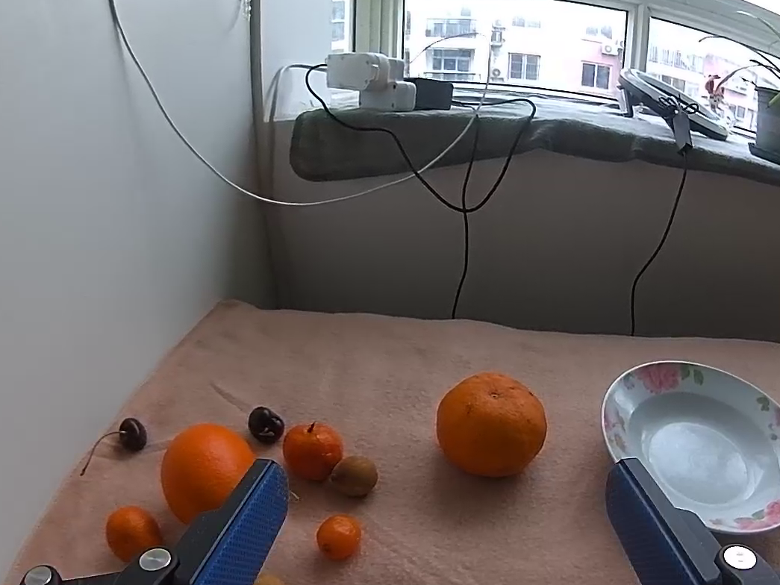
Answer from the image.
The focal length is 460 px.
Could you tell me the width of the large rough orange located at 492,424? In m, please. My estimate is 0.072 m.
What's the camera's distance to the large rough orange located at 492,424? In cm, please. Approximately 27.5 cm.
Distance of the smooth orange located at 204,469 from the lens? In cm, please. 22.5 cm, roughly.
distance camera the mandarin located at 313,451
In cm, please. Its depth is about 27.9 cm.
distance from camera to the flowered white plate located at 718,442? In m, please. 0.318 m from the camera.
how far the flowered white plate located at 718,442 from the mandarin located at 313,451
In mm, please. Somewhere around 307 mm.
